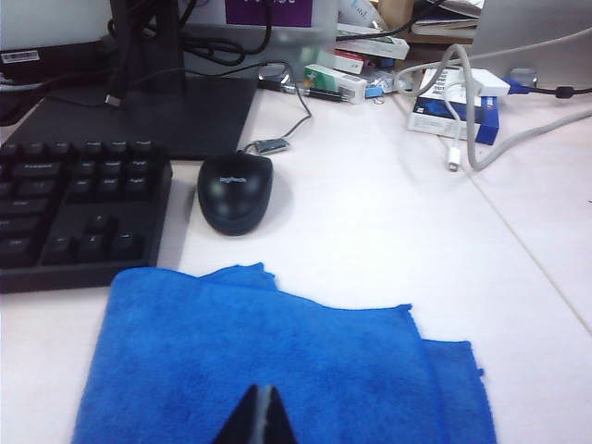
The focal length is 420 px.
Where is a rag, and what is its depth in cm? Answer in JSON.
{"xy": [278, 343], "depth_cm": 21.9}
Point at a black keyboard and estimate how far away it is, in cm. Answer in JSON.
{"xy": [79, 208], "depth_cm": 29.9}
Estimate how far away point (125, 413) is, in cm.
18.6
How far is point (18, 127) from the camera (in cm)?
43.6
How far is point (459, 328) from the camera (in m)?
0.265
